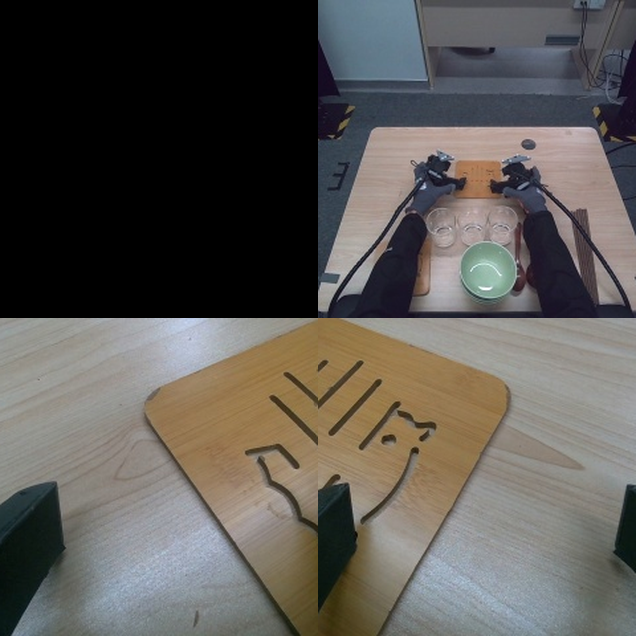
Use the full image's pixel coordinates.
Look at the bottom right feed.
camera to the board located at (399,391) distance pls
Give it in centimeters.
12.7
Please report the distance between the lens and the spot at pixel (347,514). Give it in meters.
0.076
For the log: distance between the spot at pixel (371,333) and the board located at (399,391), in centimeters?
4.5
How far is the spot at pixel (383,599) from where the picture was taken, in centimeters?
8.6
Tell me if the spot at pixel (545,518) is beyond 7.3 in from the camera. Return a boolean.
false
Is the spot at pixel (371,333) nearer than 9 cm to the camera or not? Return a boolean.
false
